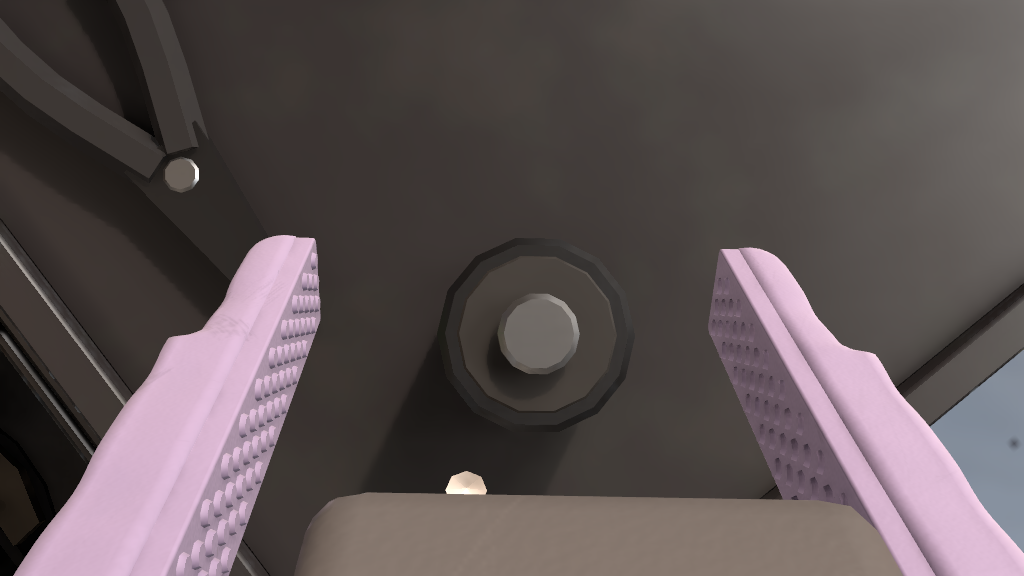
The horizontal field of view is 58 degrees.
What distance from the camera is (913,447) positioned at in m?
0.110

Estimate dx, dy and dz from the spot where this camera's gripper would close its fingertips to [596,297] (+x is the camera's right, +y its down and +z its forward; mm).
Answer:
(19, 3, 52)

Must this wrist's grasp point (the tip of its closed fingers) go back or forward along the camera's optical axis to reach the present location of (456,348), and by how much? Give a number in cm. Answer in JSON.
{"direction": "forward", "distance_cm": 5.1}

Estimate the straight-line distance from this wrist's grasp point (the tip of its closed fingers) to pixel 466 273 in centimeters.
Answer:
5.4

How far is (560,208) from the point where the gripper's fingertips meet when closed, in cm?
10.3

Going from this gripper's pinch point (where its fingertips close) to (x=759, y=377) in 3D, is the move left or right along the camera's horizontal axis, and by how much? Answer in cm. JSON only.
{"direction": "right", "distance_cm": 3.6}

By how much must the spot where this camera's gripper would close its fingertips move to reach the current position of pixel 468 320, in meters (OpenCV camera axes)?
(-0.011, 0.008, 0.051)

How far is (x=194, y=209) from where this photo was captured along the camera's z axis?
9.96 inches

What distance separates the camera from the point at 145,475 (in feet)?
0.329

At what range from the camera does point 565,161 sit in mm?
269

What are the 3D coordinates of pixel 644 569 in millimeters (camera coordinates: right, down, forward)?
(7, 14, 45)

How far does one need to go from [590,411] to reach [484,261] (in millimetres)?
44

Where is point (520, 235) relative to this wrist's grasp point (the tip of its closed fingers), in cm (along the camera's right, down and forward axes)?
(0.2, -1.5, 9.9)

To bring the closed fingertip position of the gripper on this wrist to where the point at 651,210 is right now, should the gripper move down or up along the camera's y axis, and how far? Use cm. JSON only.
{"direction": "up", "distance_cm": 2.2}

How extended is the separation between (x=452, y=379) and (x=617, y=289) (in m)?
0.045

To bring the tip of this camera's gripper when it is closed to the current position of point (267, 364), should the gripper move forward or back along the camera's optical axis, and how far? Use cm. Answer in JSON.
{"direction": "back", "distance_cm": 4.0}

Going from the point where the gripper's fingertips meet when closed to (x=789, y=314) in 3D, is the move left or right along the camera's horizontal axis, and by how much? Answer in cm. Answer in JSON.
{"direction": "right", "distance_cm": 4.2}

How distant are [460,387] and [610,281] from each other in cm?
4.4

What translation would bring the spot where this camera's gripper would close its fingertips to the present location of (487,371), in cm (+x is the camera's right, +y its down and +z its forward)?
(-0.7, 2.1, 5.0)

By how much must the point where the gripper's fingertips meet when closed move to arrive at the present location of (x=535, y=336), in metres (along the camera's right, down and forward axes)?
(0.004, 0.012, 0.044)
